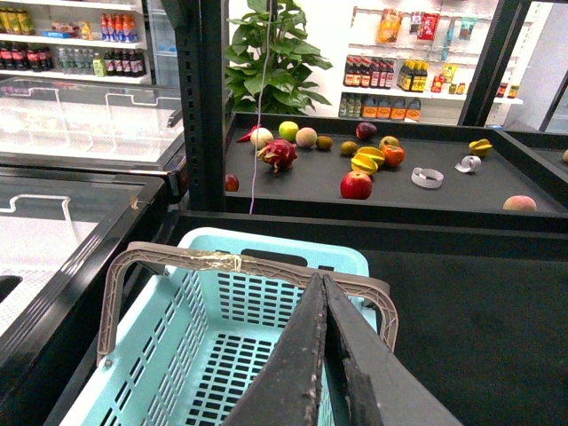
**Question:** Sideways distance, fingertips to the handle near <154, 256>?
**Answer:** Left 13.5 centimeters

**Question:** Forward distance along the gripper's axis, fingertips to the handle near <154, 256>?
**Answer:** Roughly 20.3 centimeters

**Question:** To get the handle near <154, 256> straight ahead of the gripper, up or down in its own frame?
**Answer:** Down

